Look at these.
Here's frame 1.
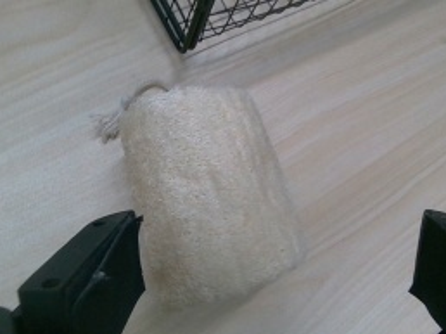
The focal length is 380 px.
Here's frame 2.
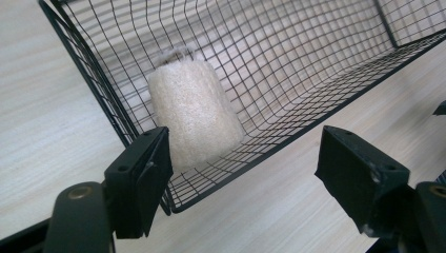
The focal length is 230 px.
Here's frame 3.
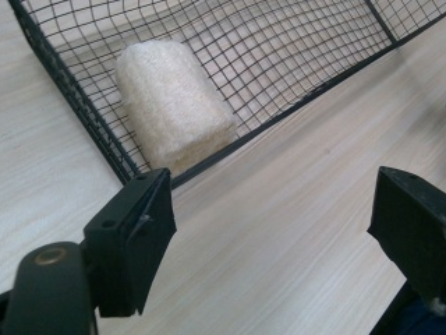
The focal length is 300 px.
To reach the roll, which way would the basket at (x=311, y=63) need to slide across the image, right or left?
Left
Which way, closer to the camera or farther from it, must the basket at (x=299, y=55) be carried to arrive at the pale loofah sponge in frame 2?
Closer
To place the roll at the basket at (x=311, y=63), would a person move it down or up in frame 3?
Up
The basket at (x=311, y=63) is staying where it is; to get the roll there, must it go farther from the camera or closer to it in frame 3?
Farther
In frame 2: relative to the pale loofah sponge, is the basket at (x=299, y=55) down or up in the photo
Up
